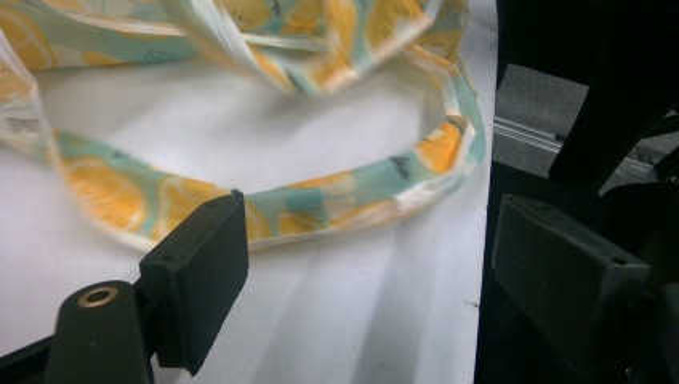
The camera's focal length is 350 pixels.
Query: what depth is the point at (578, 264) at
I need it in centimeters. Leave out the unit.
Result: 7.0
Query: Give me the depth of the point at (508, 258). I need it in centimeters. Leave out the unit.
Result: 8.9
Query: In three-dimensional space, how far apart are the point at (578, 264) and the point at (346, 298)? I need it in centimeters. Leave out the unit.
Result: 8.6
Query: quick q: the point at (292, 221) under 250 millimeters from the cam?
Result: yes
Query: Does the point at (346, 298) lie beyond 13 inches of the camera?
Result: no
